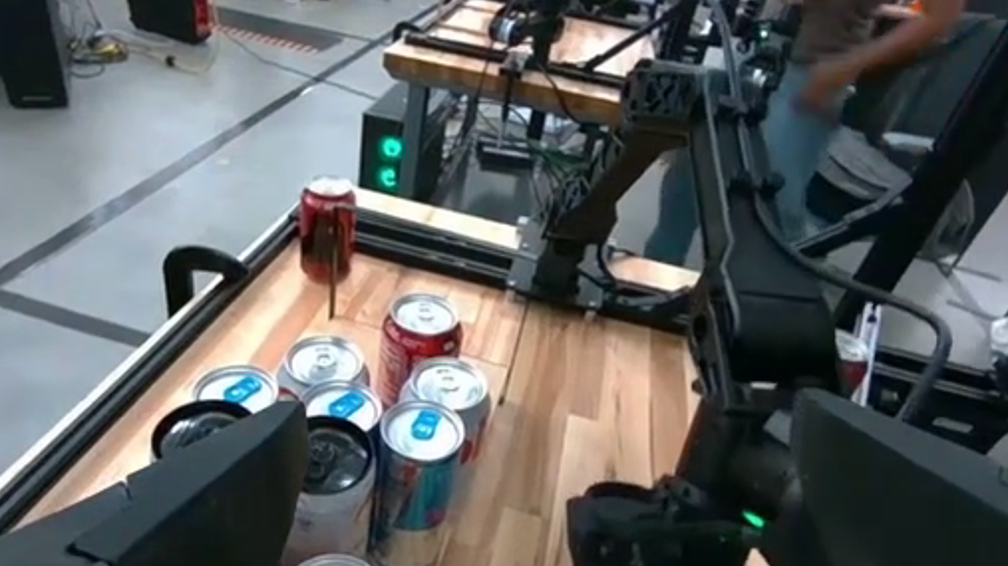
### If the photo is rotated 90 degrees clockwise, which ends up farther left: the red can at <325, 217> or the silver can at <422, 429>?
the silver can

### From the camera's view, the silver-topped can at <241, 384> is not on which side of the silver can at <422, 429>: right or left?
right

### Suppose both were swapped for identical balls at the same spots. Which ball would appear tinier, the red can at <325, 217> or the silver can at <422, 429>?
the red can

